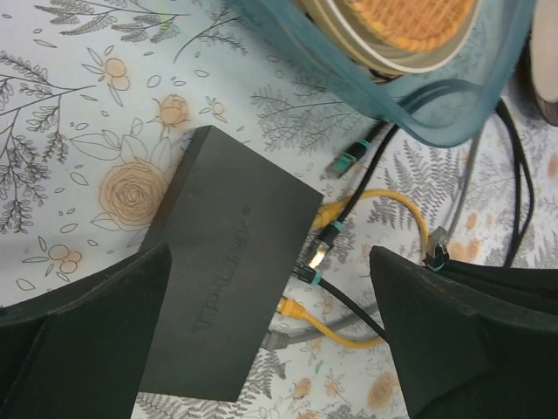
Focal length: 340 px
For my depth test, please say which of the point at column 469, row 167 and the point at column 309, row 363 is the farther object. The point at column 469, row 167.
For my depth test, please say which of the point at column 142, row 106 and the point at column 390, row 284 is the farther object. The point at column 142, row 106.
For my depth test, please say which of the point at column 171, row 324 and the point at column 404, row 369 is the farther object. The point at column 171, row 324.
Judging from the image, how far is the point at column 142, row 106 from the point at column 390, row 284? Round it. 17cm.
